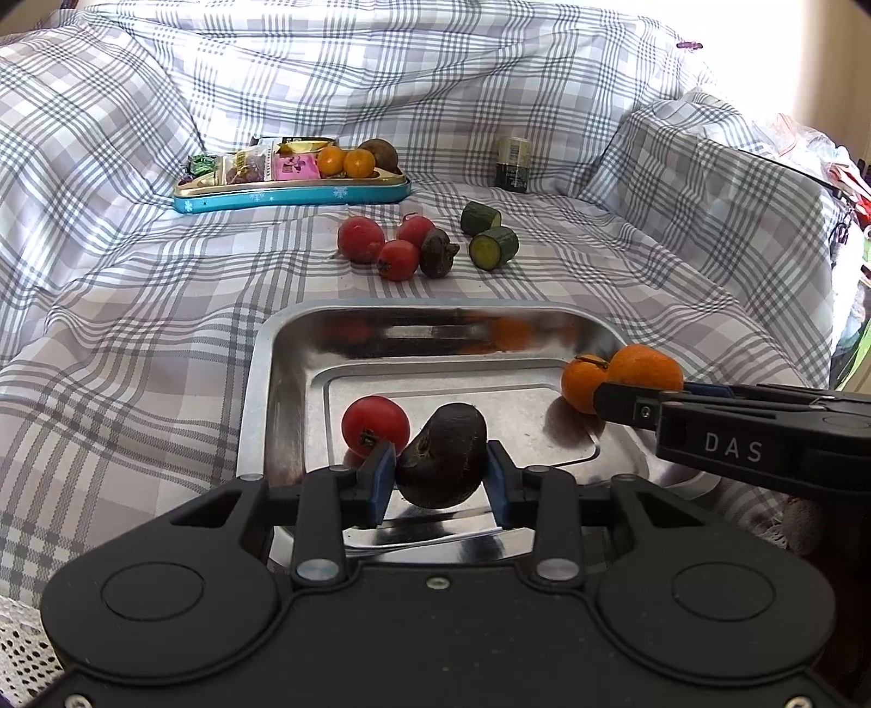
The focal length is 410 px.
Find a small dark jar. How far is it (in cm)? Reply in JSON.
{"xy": [512, 163], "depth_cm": 58.7}
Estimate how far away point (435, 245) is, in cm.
30.8
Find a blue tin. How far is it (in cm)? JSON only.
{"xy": [289, 190], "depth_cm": 41.1}
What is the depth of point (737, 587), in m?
0.045
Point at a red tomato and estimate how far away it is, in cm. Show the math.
Location: (376, 425)
Endpoints: (341, 430), (408, 420)
Size in pixels = sqrt((408 - 341)^2 + (430 - 420)^2) = 68 px
Real size: about 3.3 cm
Distance = focal length * real size / size in pixels = 410 * 3.3 / 68 = 19.9 cm
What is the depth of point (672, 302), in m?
0.338
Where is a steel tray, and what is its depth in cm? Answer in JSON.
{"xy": [262, 391], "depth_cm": 18.3}
